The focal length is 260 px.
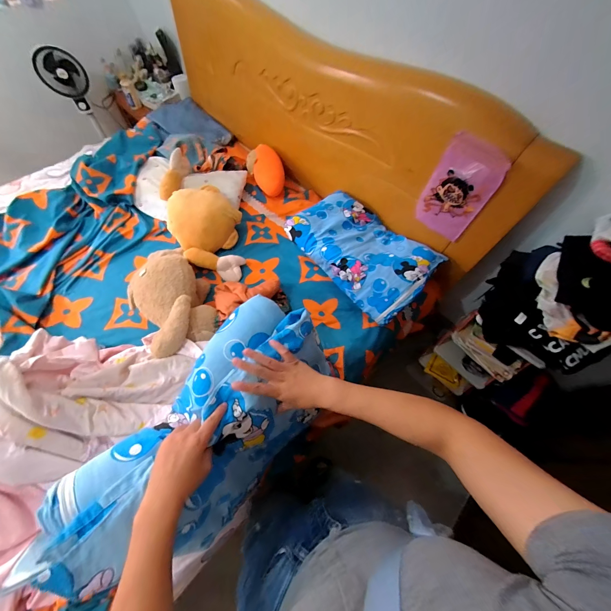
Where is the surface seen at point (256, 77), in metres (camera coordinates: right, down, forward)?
(-0.227, -1.046, 1.210)

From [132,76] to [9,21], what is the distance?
571 mm

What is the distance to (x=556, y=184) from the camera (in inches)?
28.91

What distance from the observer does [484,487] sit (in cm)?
28.9

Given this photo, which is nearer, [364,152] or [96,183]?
[364,152]

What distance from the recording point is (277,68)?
1.101 meters

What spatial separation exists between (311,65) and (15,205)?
4.680 ft

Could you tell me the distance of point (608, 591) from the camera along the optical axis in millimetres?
165

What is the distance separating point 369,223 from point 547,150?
553mm

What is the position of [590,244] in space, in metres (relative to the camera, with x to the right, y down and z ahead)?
(0.736, -0.158, 0.680)

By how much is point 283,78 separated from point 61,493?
1.443 m

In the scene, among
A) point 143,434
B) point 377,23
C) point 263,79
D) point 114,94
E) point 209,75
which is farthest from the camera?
point 114,94

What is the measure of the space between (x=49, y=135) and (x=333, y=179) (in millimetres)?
2156

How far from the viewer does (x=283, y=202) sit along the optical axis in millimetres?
1291

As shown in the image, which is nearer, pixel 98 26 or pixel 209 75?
pixel 209 75

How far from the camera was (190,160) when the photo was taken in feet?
4.226

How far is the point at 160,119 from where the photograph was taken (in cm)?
155.5

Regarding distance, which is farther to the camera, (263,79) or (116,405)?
(263,79)

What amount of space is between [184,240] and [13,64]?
179.3cm

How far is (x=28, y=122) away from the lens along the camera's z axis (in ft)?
5.833

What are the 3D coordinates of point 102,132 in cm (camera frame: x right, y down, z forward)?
(-140.5, -119.6, 182.0)

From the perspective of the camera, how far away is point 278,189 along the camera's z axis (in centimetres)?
130.3

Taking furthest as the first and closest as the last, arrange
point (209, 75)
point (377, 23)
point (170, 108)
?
point (170, 108)
point (209, 75)
point (377, 23)
